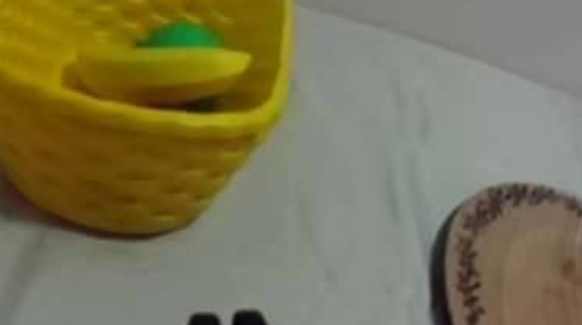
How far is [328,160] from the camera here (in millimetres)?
507

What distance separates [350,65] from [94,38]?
0.882 feet

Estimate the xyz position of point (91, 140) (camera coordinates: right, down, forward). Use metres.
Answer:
(-0.108, -0.012, 0.317)

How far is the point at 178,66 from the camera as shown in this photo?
1.298 ft

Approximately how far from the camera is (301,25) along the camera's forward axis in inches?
26.45

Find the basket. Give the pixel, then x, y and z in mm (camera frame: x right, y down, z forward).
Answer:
(124, 159), at (-92, -2, 330)

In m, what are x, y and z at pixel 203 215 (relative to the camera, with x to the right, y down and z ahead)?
(-0.061, 0.037, 0.421)

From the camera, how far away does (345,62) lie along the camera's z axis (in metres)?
0.637

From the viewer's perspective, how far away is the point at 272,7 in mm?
450

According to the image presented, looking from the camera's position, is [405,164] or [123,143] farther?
[405,164]

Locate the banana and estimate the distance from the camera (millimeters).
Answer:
(163, 69), 395 millimeters

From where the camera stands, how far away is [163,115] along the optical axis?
0.311 metres

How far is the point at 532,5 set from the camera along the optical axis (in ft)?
2.266

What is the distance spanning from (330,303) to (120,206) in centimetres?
15.1

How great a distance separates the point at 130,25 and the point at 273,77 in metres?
0.207

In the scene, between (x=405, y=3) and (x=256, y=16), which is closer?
(x=256, y=16)

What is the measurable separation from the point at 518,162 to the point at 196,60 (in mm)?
363

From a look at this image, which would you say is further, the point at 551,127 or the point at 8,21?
the point at 551,127

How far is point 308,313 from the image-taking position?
385mm
